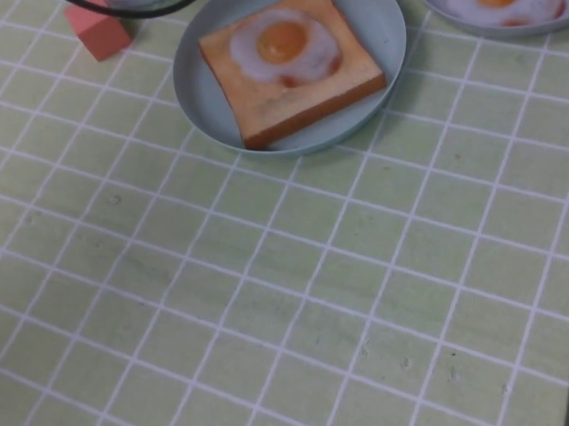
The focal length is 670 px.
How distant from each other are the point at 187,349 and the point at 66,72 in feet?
0.950

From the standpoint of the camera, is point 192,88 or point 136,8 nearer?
point 192,88

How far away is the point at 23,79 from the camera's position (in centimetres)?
61.7

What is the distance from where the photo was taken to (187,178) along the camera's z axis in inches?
20.47

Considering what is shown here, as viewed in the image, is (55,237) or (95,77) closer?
(55,237)

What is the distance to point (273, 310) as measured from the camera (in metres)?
0.450

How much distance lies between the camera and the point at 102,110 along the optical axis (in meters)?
0.576

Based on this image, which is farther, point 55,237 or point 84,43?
point 84,43

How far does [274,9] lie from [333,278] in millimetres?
235

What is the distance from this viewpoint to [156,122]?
0.555 meters

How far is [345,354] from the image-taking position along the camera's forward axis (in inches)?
16.60

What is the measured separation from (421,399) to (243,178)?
210 millimetres

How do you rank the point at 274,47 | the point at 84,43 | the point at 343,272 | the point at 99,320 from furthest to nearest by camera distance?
the point at 84,43 > the point at 274,47 > the point at 99,320 > the point at 343,272

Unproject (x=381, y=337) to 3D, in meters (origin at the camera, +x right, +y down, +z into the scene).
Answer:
(0.061, 0.079, 0.420)

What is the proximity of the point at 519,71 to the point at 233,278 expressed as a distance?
0.256 metres

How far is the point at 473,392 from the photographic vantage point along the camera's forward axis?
38.8 cm

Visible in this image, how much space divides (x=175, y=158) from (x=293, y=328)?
0.575ft

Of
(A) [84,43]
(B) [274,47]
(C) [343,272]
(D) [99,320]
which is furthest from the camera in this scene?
(A) [84,43]

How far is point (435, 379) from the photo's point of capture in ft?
1.307

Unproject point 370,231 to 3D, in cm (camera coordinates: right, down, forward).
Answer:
(5.9, 1.3, 45.7)

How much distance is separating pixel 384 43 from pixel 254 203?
162 millimetres

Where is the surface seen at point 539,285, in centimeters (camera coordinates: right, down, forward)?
(16.0, 4.6, 40.7)

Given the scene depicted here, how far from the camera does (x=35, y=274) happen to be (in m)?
0.517
